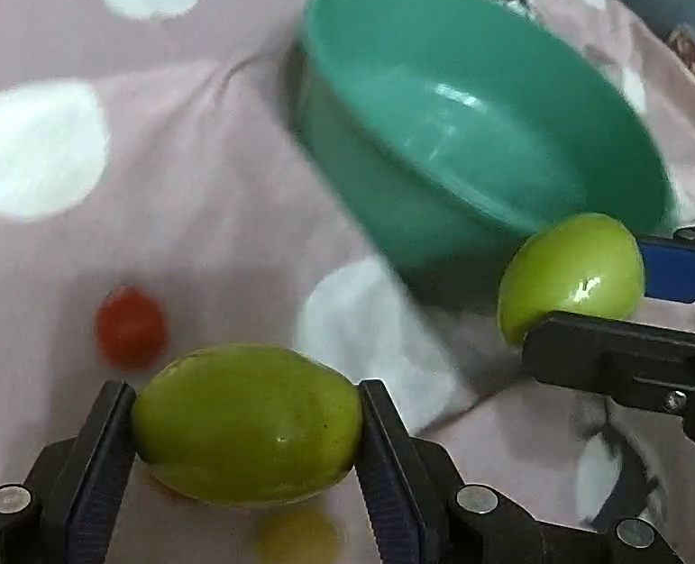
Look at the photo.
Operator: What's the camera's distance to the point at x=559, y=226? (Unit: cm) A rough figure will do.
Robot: Roughly 13 cm from the viewpoint.
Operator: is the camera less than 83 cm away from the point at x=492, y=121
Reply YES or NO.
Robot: YES.
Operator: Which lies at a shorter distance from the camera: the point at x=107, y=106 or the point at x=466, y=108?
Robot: The point at x=107, y=106 sits closer.
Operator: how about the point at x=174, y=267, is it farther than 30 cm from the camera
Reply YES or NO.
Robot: NO.
